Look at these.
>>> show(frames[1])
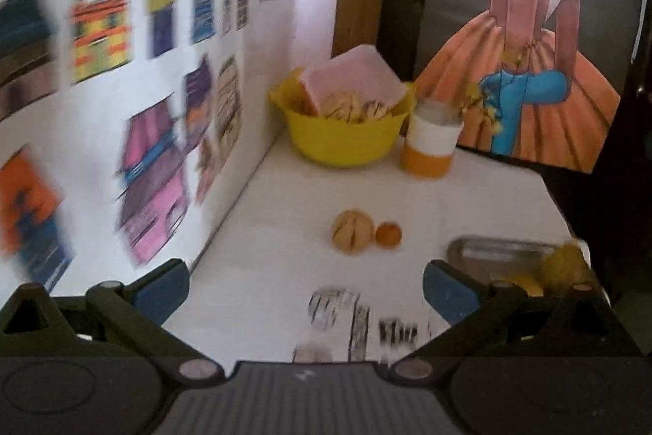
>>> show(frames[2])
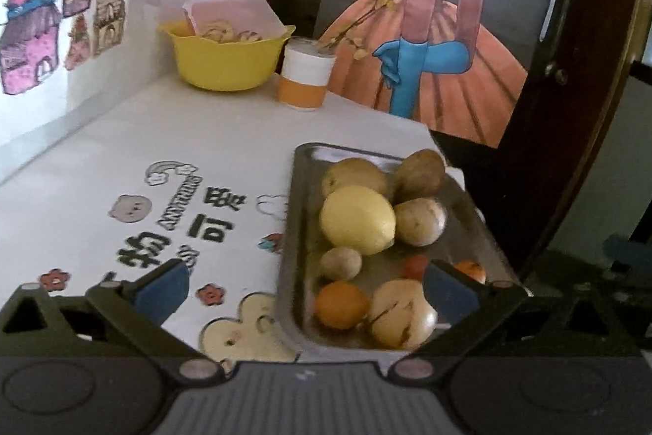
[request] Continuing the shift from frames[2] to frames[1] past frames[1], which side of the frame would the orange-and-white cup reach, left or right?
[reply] Right
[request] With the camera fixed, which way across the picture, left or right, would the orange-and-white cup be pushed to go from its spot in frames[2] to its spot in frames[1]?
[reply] Right
